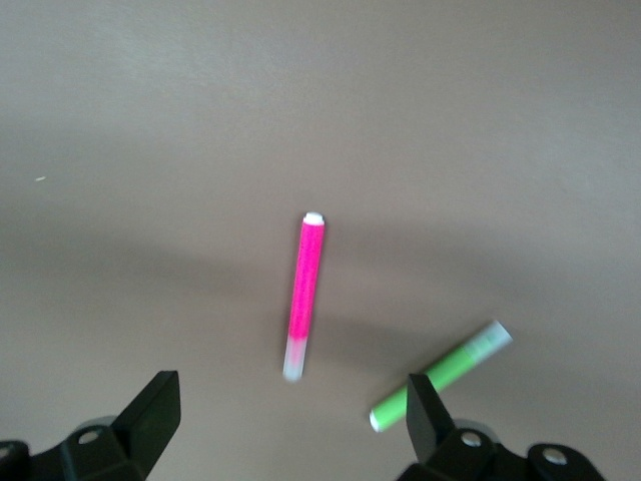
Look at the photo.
### Because of the lime green pen @ [459, 361], which side of the frame is the risky lane, right or left?
Right

### Tap the magenta pink pen @ [312, 229] on its right side, camera view. Does the magenta pink pen @ [312, 229] end up farther or closer, relative to the lime green pen @ [459, 361]?
Farther

